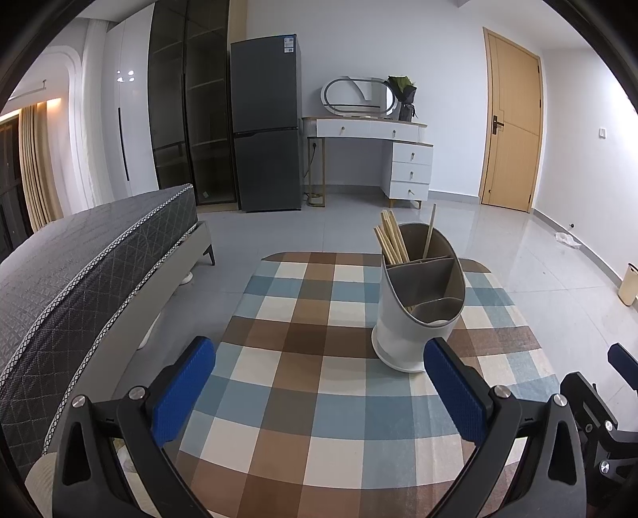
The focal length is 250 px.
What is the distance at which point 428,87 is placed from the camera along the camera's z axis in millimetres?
1655

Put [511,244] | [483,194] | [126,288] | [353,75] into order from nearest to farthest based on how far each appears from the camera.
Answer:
[126,288], [511,244], [353,75], [483,194]

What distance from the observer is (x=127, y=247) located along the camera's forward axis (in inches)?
23.39

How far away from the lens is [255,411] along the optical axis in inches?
10.73

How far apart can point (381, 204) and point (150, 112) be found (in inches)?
88.42

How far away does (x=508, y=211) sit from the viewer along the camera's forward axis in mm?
2166

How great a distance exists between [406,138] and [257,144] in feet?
3.652

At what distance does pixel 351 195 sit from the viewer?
7.256 feet

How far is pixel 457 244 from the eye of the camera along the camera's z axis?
1423 mm

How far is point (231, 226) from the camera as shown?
1.674m

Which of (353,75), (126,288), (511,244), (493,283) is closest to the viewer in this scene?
(493,283)

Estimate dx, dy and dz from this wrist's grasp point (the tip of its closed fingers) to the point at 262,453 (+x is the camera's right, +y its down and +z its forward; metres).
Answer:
(-0.064, 0.177, 0.094)

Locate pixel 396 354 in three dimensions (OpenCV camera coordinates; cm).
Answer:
(10.4, 11.0, 30.3)

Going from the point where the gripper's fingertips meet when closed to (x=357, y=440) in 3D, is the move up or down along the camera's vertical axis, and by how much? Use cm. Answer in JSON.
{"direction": "down", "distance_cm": 16.5}

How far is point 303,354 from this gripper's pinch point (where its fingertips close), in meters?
0.244

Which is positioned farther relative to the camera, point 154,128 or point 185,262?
point 154,128

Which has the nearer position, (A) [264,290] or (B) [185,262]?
(A) [264,290]

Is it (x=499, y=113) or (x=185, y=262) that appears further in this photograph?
(x=499, y=113)

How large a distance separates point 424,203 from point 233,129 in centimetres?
177.8

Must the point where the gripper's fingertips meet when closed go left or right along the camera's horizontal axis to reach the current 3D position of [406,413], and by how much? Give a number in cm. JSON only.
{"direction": "right", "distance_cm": 11.3}

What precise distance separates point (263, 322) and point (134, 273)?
556 mm

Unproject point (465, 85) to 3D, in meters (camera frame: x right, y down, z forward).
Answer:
(1.462, -1.854, 1.567)

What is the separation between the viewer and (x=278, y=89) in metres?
1.348

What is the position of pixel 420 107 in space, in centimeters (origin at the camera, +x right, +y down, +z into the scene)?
(96.0, -154.0, 178.4)

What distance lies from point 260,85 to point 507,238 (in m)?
2.188

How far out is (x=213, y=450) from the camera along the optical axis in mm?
219

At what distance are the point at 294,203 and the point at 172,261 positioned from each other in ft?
3.934
